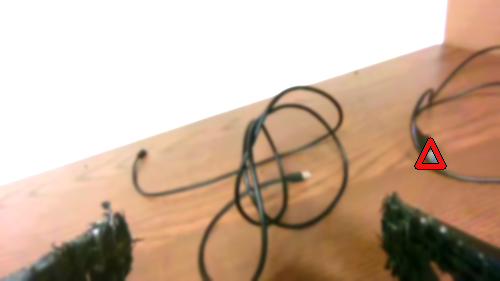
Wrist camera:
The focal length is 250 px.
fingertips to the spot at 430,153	32 centimetres.
